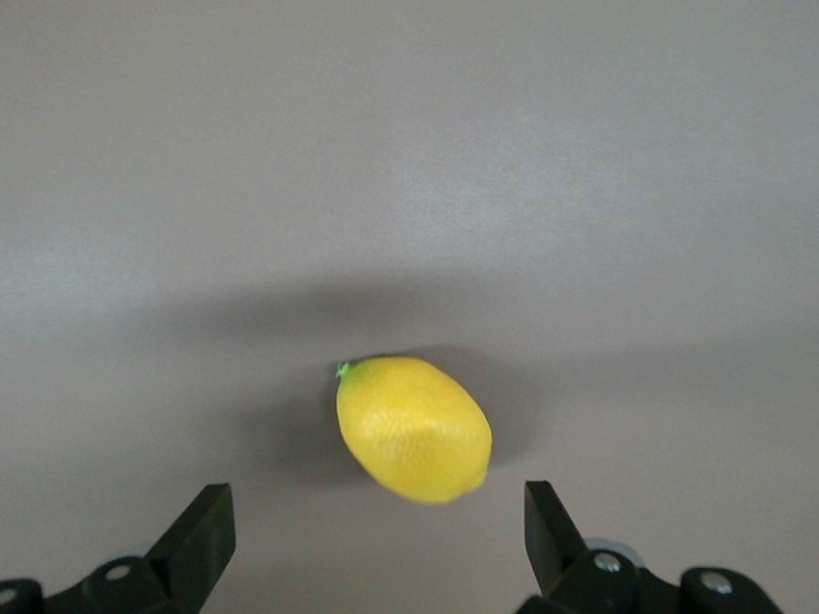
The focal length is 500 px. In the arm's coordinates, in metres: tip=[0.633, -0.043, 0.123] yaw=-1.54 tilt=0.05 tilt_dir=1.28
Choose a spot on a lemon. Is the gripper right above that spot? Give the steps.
Lemon: pixel (413, 427)
Where the gripper would land: (396, 417)
Error right in the picture ≈ 0.009 m
Error up in the picture ≈ -0.004 m
Picture right, in the arm's axes = (cos(yaw), sin(yaw)) = (cos(-1.54), sin(-1.54)) = (0.031, -1.000)
Picture up, in the arm's axes = (-sin(yaw), cos(yaw)) = (1.000, 0.031)
Move = error right · picture right + error up · picture up = 0.009 · (0.031, -1.000) + (-0.004) · (1.000, 0.031) = (-0.004, -0.009) m
New position = tip + move = (0.633, -0.043) + (-0.004, -0.009) = (0.629, -0.052) m
Distance to move = √((-0.004)² + (-0.009)²) = 0.010 m
Lined up (within 0.02 m)? 0.010 < 0.02, so yes
